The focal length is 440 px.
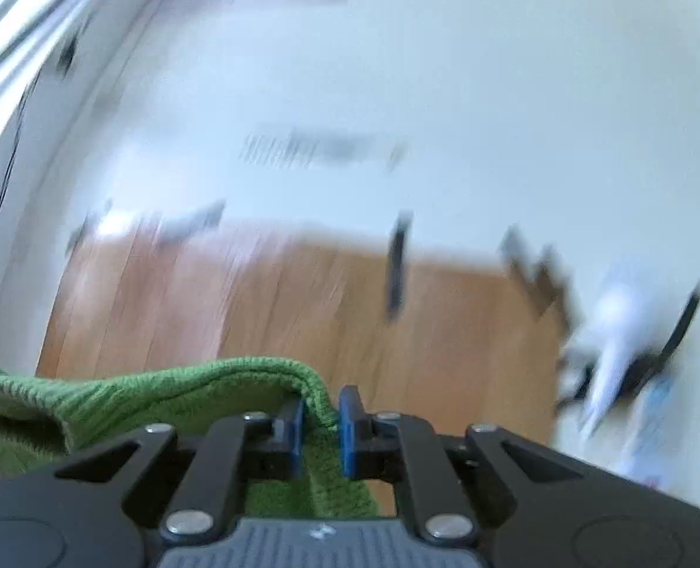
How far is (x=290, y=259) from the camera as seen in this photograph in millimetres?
555

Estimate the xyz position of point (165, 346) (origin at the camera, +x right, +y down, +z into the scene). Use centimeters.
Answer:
(-23.9, 8.1, 53.4)

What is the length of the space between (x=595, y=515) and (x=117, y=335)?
0.614m

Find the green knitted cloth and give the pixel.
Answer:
(104, 397)

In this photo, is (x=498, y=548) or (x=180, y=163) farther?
(x=180, y=163)

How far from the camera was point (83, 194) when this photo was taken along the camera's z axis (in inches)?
25.76

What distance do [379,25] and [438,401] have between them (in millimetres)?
659

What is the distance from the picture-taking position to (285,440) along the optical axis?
92 mm

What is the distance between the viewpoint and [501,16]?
0.703 m

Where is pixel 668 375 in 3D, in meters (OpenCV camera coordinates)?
(0.397, 0.108, 0.431)

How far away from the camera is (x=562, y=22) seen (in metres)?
0.689

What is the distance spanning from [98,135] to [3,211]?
241 mm

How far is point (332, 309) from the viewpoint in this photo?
0.525 m

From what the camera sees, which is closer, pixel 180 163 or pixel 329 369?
pixel 329 369

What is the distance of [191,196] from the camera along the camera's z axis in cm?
61.8

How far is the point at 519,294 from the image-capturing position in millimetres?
508

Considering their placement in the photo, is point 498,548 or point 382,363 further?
point 382,363

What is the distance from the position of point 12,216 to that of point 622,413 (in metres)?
1.036
